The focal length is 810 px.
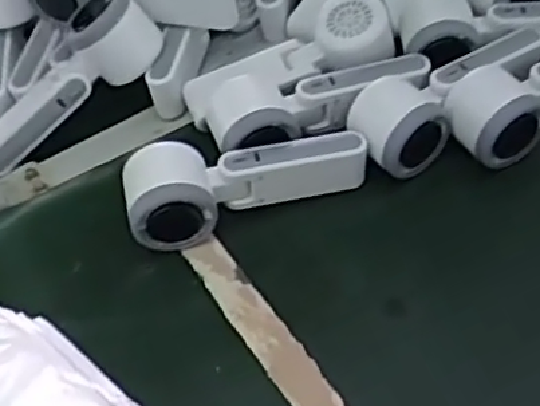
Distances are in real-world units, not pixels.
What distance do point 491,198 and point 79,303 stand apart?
289 millimetres

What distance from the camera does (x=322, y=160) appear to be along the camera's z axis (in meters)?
0.565

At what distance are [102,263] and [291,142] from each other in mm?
152

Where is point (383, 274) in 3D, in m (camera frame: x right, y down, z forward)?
(0.092, 0.058, 0.654)

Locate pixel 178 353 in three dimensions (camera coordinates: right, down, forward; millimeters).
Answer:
(-58, 95, 515)

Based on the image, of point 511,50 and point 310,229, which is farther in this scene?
point 310,229

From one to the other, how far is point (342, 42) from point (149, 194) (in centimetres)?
18.9

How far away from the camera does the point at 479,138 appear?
55.5 centimetres

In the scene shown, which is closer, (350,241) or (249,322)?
(249,322)

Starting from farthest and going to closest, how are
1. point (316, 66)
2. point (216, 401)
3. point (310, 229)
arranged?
point (310, 229), point (316, 66), point (216, 401)

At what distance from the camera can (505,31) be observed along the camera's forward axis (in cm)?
61.6

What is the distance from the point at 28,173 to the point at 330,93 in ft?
0.773

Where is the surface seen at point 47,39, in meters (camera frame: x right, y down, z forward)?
(-0.178, -0.131, 0.667)

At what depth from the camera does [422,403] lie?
66.6cm

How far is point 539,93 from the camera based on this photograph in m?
0.566

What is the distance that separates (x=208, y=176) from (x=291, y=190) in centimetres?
6.2

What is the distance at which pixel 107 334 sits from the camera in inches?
20.86

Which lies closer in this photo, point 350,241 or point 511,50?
point 511,50

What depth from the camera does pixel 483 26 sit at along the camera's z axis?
616mm

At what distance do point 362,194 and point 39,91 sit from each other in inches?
10.21

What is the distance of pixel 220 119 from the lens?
1.929ft

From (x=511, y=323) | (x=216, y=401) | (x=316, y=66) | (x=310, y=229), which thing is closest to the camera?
(x=216, y=401)

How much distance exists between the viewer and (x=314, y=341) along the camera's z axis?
0.723 meters
